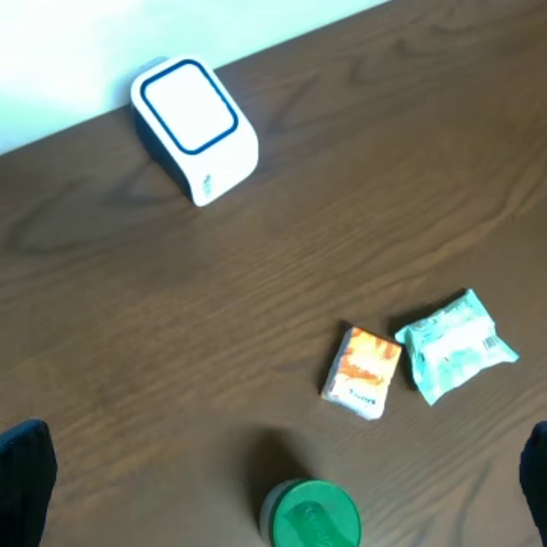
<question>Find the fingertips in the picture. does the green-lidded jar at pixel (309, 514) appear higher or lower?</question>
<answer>lower</answer>
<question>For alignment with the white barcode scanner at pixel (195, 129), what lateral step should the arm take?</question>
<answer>left by 87 mm</answer>
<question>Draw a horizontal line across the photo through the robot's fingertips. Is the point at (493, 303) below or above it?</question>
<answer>above</answer>
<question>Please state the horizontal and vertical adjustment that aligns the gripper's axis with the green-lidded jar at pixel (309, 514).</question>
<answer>right by 18 mm, then down by 242 mm</answer>
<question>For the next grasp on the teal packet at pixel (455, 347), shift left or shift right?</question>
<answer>right</answer>
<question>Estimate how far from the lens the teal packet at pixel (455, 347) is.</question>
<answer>490 mm</answer>
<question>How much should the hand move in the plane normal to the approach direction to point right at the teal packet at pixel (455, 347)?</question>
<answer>right by 169 mm, then down by 209 mm</answer>
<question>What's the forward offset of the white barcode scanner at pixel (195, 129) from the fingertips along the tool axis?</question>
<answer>421 mm</answer>
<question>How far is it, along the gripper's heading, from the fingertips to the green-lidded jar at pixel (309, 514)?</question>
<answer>174 mm</answer>
